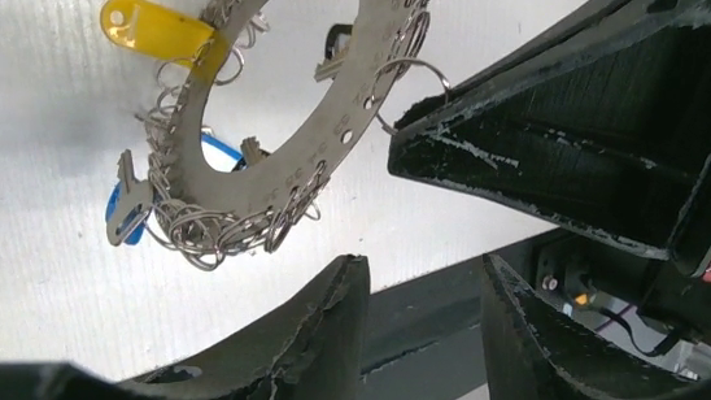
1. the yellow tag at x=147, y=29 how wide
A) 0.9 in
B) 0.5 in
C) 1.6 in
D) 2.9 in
A) 0.9 in
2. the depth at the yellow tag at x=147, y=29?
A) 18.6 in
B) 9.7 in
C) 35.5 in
B) 9.7 in
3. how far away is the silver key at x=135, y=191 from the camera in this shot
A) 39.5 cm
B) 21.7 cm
B) 21.7 cm
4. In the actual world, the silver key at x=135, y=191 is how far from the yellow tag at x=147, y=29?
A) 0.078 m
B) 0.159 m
A) 0.078 m
